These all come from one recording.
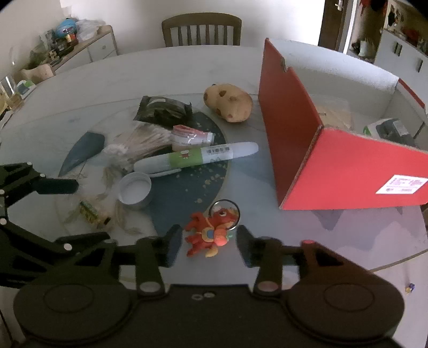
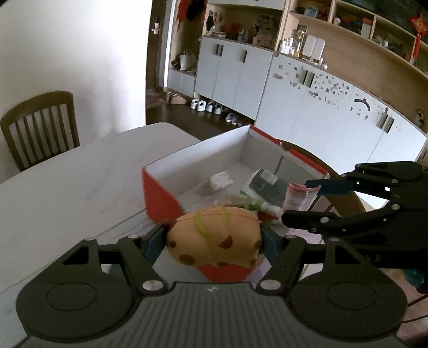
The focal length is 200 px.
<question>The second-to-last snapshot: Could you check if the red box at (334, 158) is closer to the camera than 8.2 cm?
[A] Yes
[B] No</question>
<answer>[B]</answer>
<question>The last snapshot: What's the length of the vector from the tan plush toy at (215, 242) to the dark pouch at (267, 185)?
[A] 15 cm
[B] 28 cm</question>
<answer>[B]</answer>
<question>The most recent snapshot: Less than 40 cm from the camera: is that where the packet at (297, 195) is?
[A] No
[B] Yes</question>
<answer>[B]</answer>
